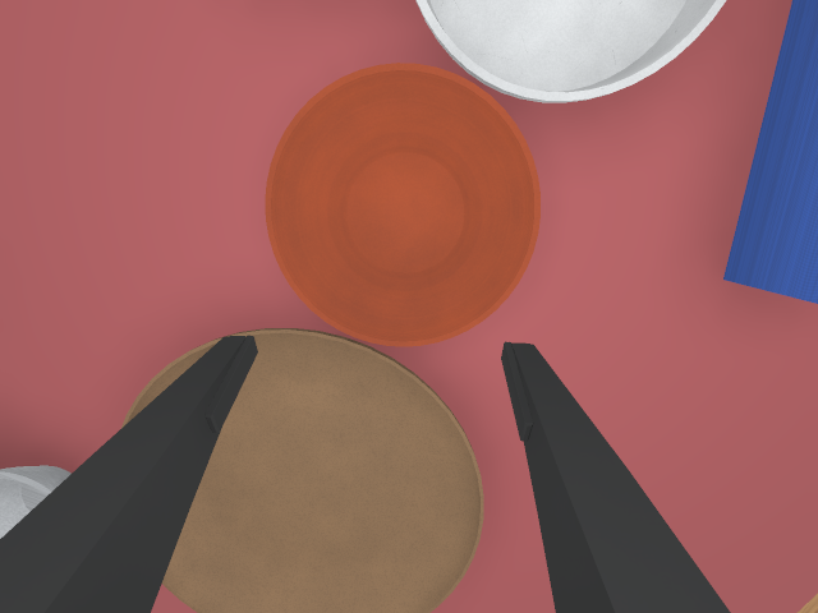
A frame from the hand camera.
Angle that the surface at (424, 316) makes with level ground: 51 degrees
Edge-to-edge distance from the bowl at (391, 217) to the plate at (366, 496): 1.4 cm
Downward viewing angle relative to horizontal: 76 degrees
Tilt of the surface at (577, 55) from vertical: 90 degrees
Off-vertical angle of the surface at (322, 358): 72 degrees
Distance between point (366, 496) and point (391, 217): 16.3 cm
